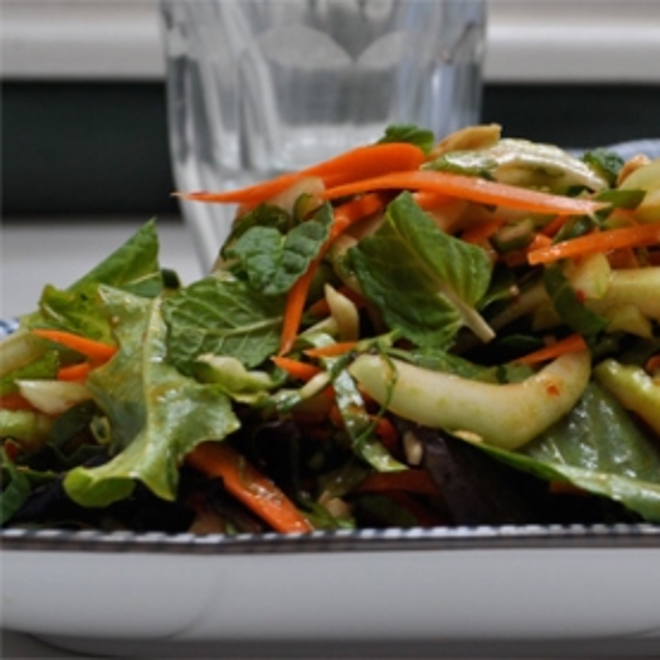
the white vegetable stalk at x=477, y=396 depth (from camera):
55 centimetres
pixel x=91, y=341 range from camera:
59 centimetres
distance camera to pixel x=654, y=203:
59 centimetres
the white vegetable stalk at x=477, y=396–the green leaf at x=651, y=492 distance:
4 centimetres
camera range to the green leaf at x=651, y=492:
54 centimetres
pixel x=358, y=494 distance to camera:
56 centimetres
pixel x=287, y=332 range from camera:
58 centimetres
